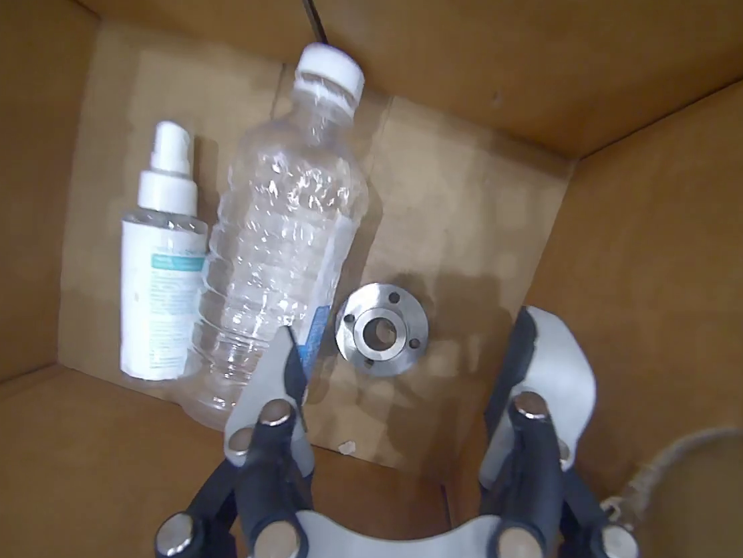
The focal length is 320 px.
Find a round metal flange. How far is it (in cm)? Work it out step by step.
Position in the image: (380, 328)
Opposite edges: (345, 301), (418, 357)
Span in pixels = √((418 - 345)² + (357 - 301)²) = 92 px
True span ≈ 5.7 cm
Distance from the camera = focal length × true span / span in pixels = 320 × 5.7 / 92 = 19.8 cm
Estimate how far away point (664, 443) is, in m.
0.077
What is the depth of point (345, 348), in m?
0.202
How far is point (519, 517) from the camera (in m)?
0.062
